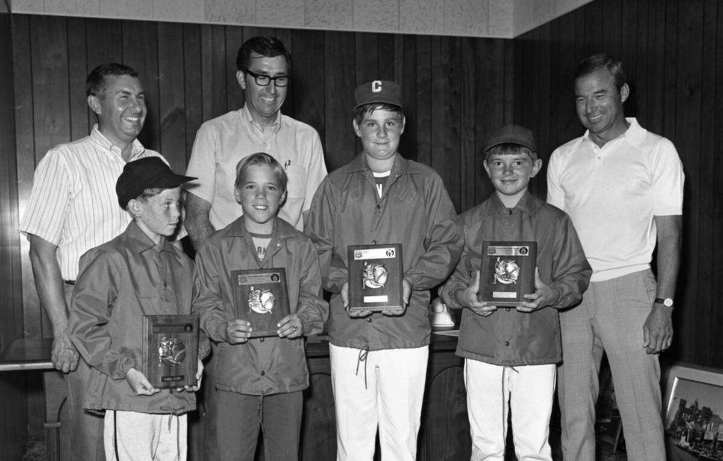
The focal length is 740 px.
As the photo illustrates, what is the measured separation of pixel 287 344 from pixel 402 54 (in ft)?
11.9

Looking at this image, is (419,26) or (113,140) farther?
(419,26)

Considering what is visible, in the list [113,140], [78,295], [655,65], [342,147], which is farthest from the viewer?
[342,147]

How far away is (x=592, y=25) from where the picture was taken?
16.8 ft

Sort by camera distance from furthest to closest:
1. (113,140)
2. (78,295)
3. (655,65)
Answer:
(655,65)
(113,140)
(78,295)

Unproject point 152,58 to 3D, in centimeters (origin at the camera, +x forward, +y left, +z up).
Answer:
(547, 154, 126)

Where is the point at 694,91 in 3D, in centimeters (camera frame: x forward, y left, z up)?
(411, -184, 77)

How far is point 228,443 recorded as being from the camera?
2945 millimetres

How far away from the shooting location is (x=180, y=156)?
5.57 meters

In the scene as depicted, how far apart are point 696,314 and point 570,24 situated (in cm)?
234

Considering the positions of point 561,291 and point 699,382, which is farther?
point 699,382

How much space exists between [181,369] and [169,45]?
3414 millimetres

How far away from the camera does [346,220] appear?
10.2 feet

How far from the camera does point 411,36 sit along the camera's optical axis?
6.01 m

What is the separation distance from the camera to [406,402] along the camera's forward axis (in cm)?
300

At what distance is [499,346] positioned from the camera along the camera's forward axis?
3.06 meters

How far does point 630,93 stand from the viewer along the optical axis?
4.62 metres

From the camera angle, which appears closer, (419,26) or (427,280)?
(427,280)

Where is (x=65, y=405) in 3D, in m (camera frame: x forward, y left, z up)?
(3.28, 1.30, -0.77)

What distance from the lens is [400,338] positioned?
3000 millimetres

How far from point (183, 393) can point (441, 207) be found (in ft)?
4.18

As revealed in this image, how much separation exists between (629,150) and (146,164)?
6.73ft

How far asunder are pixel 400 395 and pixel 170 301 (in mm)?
988
